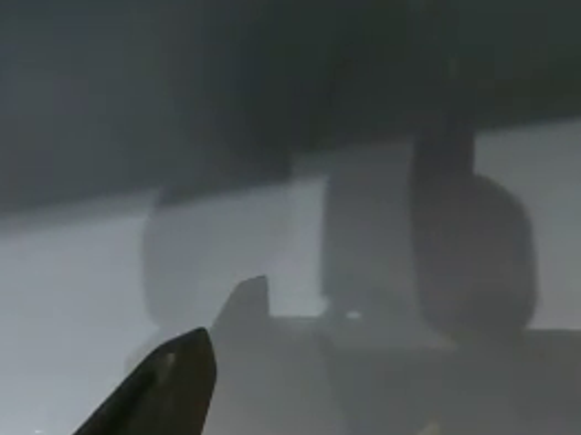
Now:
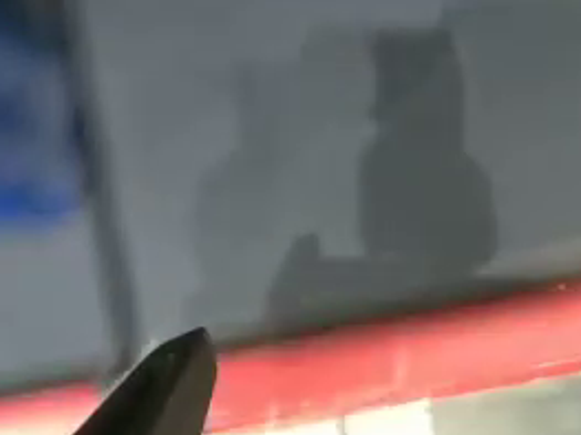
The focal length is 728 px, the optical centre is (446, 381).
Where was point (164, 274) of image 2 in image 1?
out of view
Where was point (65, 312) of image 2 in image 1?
out of view
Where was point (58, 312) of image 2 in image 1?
out of view
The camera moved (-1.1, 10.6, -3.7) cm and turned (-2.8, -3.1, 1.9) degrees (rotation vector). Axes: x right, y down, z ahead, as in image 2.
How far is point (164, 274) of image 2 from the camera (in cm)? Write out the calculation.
In image 1: out of view, so can't triangulate
Depth by eye ≈ 22.7 cm
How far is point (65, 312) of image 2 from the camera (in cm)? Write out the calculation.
In image 1: out of view, so can't triangulate
Depth by eye ≈ 22.8 cm
